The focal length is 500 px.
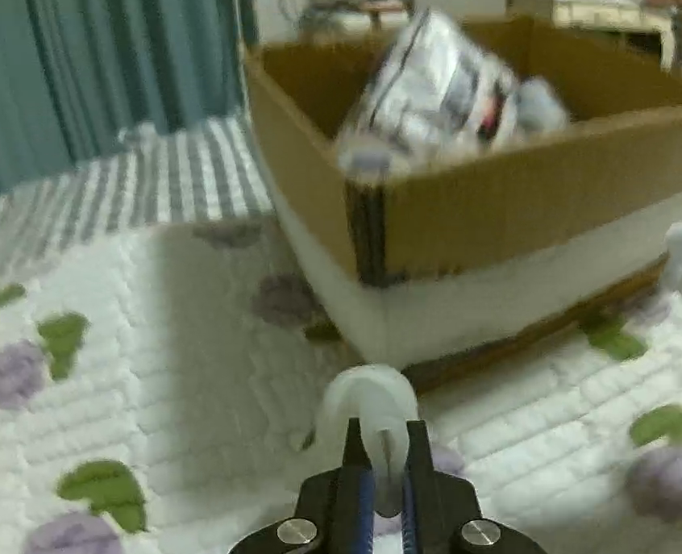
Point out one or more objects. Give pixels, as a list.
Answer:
- white knotted foam strip (370,406)

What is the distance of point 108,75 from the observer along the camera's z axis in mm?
1842

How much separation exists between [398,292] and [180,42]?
2107 mm

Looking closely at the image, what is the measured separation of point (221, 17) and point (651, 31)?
6.530 feet

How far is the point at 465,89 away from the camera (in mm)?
242

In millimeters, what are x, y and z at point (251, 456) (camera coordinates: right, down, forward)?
(-38, 73, 193)

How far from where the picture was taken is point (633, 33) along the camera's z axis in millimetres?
1992

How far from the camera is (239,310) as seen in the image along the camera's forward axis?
0.841 feet

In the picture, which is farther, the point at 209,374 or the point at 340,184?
the point at 209,374

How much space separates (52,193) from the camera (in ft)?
1.318

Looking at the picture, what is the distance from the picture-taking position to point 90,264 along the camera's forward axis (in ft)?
0.918

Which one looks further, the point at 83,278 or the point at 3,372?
the point at 83,278

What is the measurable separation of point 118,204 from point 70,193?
0.238 ft

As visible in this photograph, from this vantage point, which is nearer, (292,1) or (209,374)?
(209,374)

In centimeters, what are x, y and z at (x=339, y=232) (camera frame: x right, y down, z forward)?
(0.0, -1.4, 16.0)

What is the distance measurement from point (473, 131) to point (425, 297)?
115mm

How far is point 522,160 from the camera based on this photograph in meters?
0.144

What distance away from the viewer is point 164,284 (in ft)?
0.877
